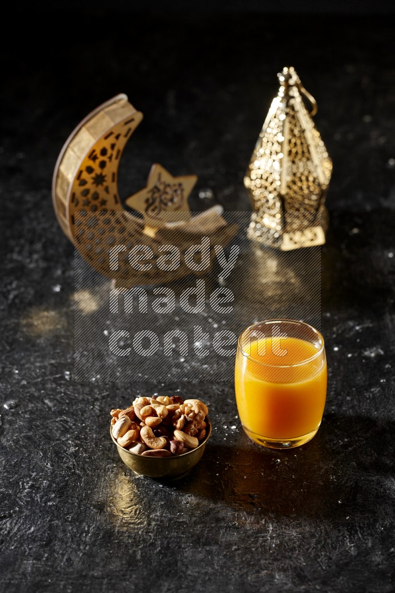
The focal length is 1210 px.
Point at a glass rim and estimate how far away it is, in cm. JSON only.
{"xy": [282, 321], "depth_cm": 101.5}
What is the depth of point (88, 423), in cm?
104.9
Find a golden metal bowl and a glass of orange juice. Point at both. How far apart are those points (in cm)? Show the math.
Golden metal bowl: pixel (163, 462), depth ≈ 95.8 cm
Glass of orange juice: pixel (281, 382), depth ≈ 97.1 cm
Difference in the image plane ≈ 11.4 cm
Depth difference = 97.1 - 95.8 = 1.3 cm
Total distance = √(difference in the image plane² + depth difference²) = √(11.4² + 1.3²) = 11.5 cm
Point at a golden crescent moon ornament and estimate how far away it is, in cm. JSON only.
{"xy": [105, 207], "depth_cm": 121.2}
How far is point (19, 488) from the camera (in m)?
0.981
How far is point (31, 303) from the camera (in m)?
1.222
